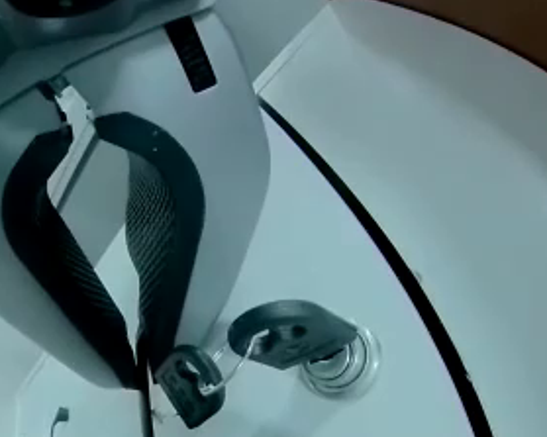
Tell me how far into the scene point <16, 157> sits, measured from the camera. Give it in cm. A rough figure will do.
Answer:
I'd say 6 cm.
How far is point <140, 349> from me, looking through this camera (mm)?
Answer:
Point <140, 349> sits about 101 mm away.
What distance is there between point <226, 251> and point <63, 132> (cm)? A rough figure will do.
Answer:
Best guess: 7 cm.
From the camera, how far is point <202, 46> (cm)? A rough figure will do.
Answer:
It's 8 cm away.
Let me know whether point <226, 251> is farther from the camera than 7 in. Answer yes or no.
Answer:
no
